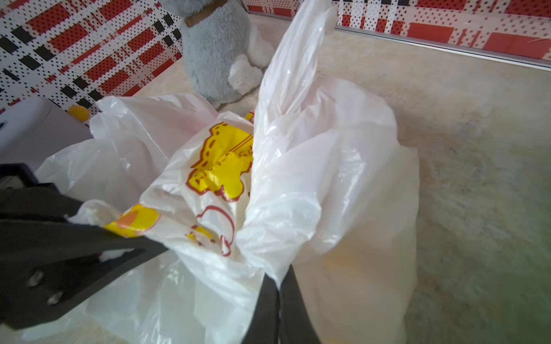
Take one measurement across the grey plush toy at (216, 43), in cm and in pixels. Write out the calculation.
Real span ≈ 13.8 cm
Edge pixels: (182, 56), (257, 29)
Span in pixels = √((257 - 182)² + (56 - 29)²) = 80 px
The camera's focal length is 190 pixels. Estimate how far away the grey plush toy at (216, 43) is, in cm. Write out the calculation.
Distance = focal length × real span / span in pixels = 190 × 13.8 / 80 = 32.8 cm
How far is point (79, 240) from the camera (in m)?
0.10
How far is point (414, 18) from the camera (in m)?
0.34
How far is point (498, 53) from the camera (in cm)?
28.0
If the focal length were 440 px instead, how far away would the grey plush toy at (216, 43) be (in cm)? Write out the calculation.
Distance = focal length × real span / span in pixels = 440 × 13.8 / 80 = 75.9 cm
